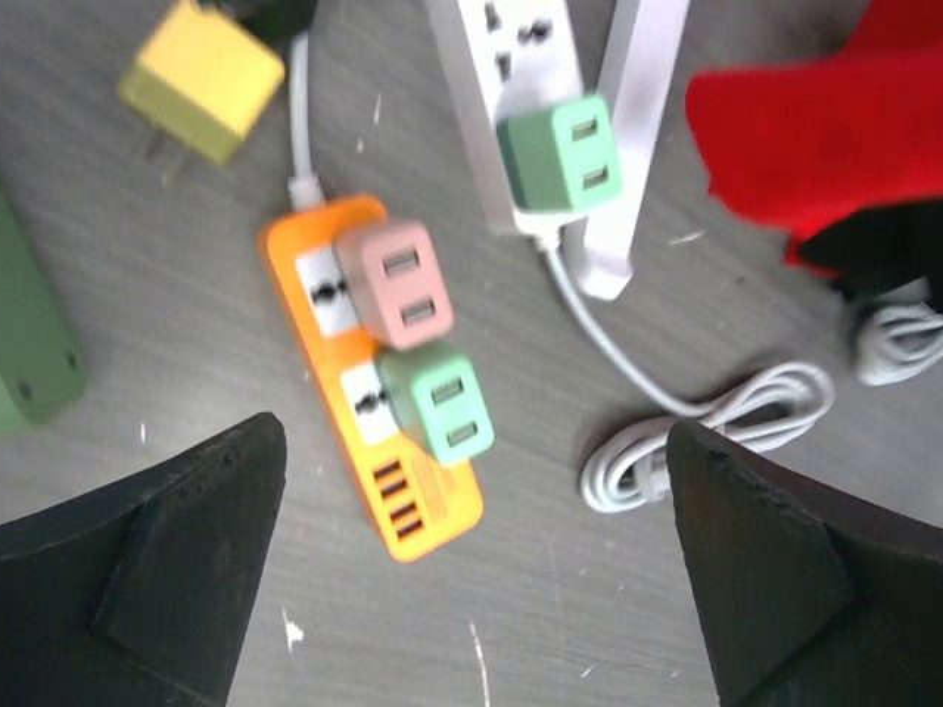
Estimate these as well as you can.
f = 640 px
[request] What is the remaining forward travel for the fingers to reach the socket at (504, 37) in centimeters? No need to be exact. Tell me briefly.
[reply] Approx. 19 centimetres.
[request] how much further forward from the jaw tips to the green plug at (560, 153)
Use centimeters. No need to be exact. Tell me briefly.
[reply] The green plug at (560, 153): 12 centimetres.
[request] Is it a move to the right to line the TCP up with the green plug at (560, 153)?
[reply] Yes
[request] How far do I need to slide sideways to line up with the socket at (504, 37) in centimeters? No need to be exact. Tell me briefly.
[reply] It's 1 centimetre right.
